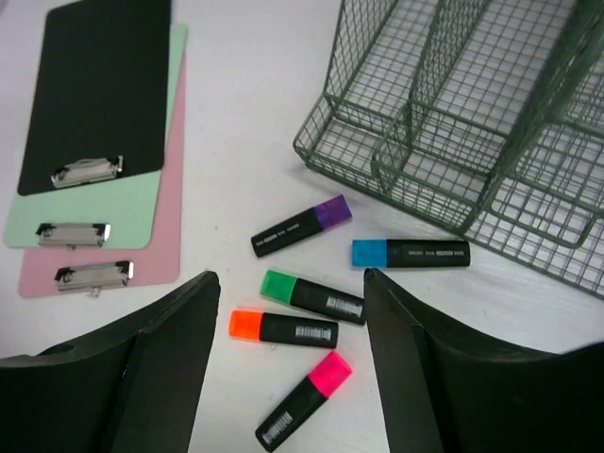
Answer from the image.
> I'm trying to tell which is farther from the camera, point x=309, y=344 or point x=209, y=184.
Point x=209, y=184.
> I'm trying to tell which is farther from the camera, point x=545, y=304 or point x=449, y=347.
Point x=545, y=304.
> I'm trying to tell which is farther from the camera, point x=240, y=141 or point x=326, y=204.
Point x=240, y=141.
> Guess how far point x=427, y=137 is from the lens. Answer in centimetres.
38.1 cm.
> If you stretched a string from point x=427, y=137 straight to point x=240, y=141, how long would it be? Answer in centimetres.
20.8 cm.
